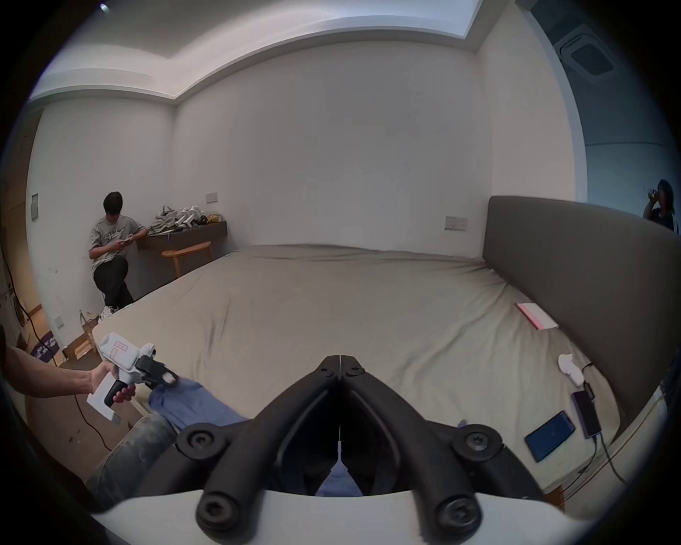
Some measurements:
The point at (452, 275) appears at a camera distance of 39.5in.
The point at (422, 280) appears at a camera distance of 37.3in.
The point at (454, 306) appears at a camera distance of 27.8in.
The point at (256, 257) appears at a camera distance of 53.1in.
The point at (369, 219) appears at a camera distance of 56.1in.
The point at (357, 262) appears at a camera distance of 47.8in.
